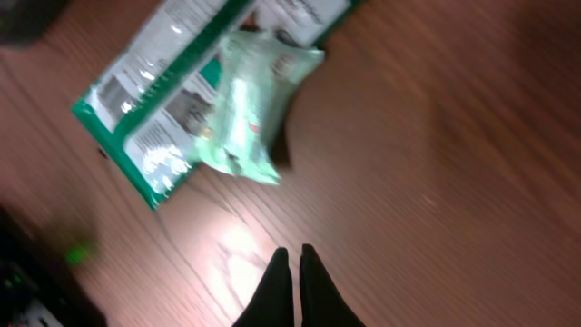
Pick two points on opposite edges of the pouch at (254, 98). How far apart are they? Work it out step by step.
Actual size ≈ 12.4 cm
Edges: (227, 173), (276, 39)
Size in the image = √((276 − 227)² + (173 − 39)²) = 143 px
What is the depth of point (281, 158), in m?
0.271
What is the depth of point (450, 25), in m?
0.236
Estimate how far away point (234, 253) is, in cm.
28.5
